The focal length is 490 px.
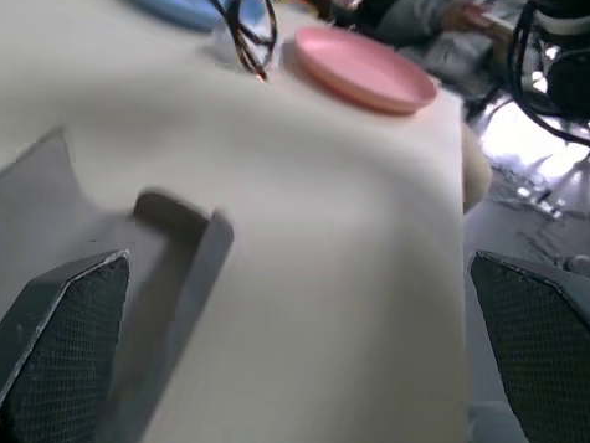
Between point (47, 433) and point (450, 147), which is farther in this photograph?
point (450, 147)

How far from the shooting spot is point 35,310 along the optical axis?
6.7 cm

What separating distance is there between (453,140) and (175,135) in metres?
0.36

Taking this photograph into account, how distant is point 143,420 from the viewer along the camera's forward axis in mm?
179

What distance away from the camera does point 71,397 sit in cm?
7.0

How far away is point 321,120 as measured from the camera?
484 mm

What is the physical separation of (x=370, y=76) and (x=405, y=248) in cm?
35.8

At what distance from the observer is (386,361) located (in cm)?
26.8

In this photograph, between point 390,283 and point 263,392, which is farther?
point 390,283

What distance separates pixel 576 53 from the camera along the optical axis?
0.35m

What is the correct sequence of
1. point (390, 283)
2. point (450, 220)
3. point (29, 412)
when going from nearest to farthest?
point (29, 412), point (390, 283), point (450, 220)

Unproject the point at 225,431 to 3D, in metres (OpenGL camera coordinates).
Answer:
(-0.029, -0.087, -0.200)

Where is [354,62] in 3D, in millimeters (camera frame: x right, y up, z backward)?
(80, 215, -671)

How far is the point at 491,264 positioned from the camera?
98 mm

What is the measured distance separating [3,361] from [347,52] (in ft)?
2.25

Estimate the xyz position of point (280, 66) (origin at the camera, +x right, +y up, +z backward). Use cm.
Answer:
(-1.7, 17.6, -55.5)

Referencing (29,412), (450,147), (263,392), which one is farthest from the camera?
(450,147)

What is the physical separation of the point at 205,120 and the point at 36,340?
1.150 feet

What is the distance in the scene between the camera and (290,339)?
252 millimetres

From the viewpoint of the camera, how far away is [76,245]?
235mm

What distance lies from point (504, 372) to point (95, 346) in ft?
0.24

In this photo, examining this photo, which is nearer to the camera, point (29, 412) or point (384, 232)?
point (29, 412)

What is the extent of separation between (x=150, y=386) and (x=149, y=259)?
0.245 ft
